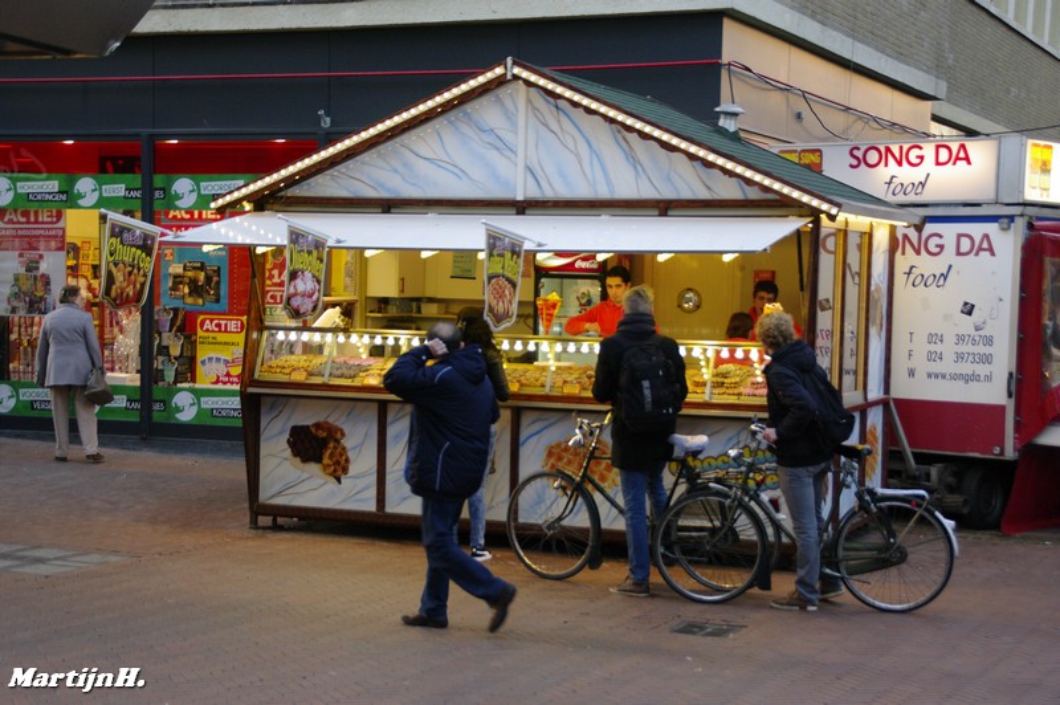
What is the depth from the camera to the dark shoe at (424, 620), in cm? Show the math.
Opposite edges: (401, 618), (448, 623)
Real size across the view ~ 27.2 cm
Size in the image = sqrt((448 - 401)**2 + (623 - 618)**2) = 47 px
Focal length ~ 1770 px
Depth = focal length * real size / size in the image = 1770 * 27.2 / 47 = 1024.3 cm
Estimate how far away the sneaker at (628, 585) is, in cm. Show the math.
Opposite edges: (611, 587), (650, 596)
Real size across the view ~ 25.6 cm
Size in the image = sqrt((650 - 611)**2 + (596 - 587)**2) = 40 px
Depth = focal length * real size / size in the image = 1770 * 25.6 / 40 = 1132.8 cm
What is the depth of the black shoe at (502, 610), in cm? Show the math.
Opposite edges: (510, 584), (490, 633)
Real size across the view ~ 29.7 cm
Size in the image = sqrt((510 - 490)**2 + (633 - 584)**2) = 53 px
Depth = focal length * real size / size in the image = 1770 * 29.7 / 53 = 991.9 cm
